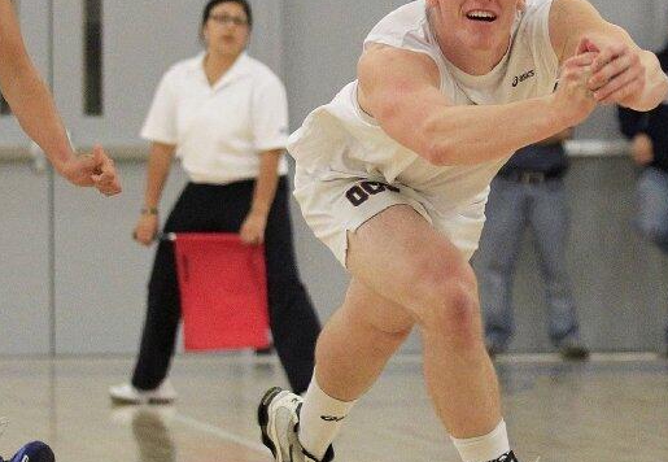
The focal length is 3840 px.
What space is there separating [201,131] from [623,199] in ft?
21.5

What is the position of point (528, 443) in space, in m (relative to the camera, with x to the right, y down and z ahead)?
(0.69, 0.75, 13.61)

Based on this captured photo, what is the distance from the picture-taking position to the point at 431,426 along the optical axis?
14.9 metres

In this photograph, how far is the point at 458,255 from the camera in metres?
8.54

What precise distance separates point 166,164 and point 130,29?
5.28 m

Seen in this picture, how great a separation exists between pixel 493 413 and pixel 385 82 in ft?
2.58

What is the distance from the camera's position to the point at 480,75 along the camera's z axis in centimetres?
863

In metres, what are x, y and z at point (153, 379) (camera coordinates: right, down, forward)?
(-0.78, 0.64, 16.66)

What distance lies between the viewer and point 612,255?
23.0 meters

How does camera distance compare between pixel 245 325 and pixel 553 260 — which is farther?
pixel 553 260

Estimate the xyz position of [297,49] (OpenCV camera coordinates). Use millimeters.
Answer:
(-218, -1084, 22980)

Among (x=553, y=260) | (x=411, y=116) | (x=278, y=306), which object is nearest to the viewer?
(x=411, y=116)

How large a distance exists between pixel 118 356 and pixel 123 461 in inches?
401

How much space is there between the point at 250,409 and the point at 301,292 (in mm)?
1479

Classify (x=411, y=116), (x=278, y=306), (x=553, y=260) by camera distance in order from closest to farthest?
1. (x=411, y=116)
2. (x=278, y=306)
3. (x=553, y=260)

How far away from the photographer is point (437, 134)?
25.5 ft

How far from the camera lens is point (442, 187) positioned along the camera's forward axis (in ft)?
29.6

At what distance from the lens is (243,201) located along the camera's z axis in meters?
16.9

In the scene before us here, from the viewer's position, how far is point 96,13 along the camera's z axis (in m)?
22.8

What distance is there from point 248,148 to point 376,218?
26.6 ft

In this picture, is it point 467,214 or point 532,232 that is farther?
point 532,232

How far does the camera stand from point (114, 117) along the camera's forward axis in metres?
22.8
